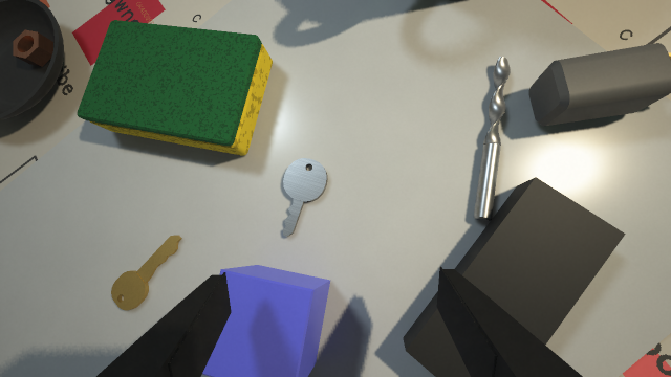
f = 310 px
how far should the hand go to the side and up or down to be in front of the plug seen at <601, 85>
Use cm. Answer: right 11.2 centimetres and up 7.0 centimetres
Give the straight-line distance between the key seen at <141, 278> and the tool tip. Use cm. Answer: 12.5 centimetres
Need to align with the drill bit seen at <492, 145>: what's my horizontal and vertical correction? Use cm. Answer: right 7.8 centimetres and up 4.3 centimetres
